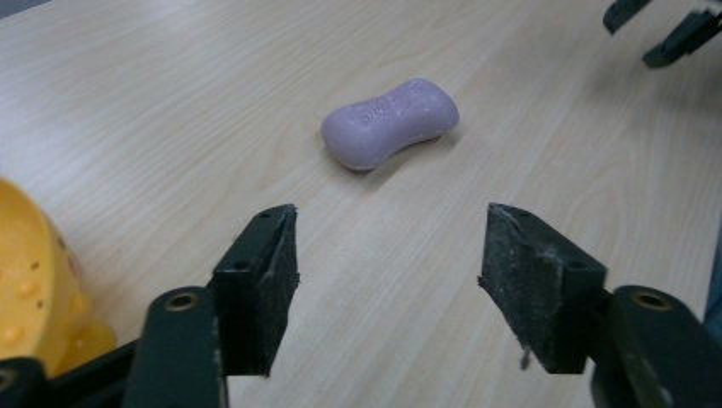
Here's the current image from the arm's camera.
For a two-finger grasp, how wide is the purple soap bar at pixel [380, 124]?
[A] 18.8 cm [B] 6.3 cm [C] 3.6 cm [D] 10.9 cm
[C] 3.6 cm
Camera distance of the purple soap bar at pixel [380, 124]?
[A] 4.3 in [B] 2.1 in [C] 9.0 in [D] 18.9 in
[C] 9.0 in
